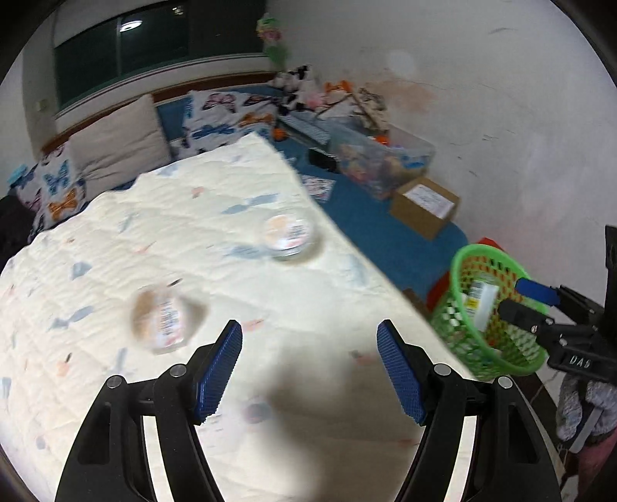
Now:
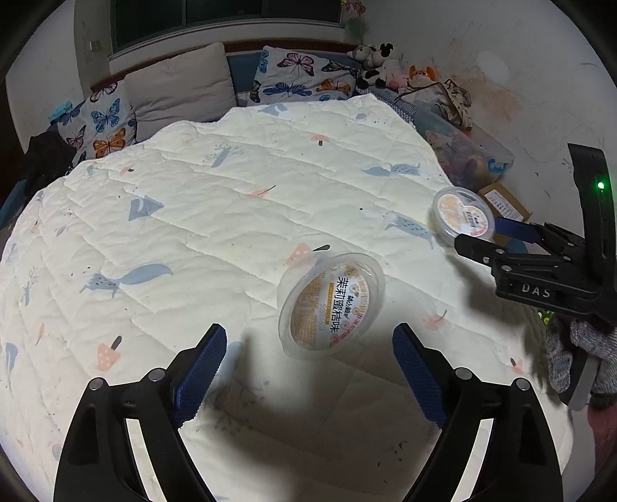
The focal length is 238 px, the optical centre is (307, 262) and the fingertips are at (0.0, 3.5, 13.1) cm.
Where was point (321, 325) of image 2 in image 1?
[156, 331]
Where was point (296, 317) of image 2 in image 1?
[136, 326]
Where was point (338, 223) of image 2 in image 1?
[191, 260]
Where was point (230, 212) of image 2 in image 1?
[125, 266]
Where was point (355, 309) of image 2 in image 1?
[179, 319]
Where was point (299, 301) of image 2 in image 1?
[138, 317]
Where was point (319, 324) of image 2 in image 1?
[155, 330]
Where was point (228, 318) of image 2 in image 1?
[121, 334]
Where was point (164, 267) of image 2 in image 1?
[91, 308]
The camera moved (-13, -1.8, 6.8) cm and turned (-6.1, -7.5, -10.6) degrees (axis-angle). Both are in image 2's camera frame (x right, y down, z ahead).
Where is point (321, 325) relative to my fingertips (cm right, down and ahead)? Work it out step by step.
Same point in image 1: (156, 331)
Lens distortion: too large to triangulate
Depth by eye ≈ 13.6 cm
Right of the camera = (x − centre x) × depth ÷ focal length = (321 − 307) × 13.6 ÷ 238 = 0.8 cm
Down from the camera = (y − centre y) × depth ÷ focal length = (325 − 262) × 13.6 ÷ 238 = 3.6 cm
From the fingertips = (right, down, depth) − fingertips = (0.8, 3.6, 13.6) − (0.0, 3.5, 13.1) = (0.8, 0.1, 0.5) cm
Between the fingers? yes
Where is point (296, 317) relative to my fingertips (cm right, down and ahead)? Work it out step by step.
Same point in image 1: (136, 326)
Lens distortion: too large to triangulate
Depth by eye ≈ 12.2 cm
Right of the camera = (x − centre x) × depth ÷ focal length = (296 − 307) × 12.2 ÷ 238 = -0.6 cm
Down from the camera = (y − centre y) × depth ÷ focal length = (317 − 262) × 12.2 ÷ 238 = 2.8 cm
From the fingertips = (right, down, depth) − fingertips = (-0.6, 2.8, 12.2) − (0.0, 3.5, 13.1) = (-0.6, -0.7, -0.9) cm
Between the fingers? yes
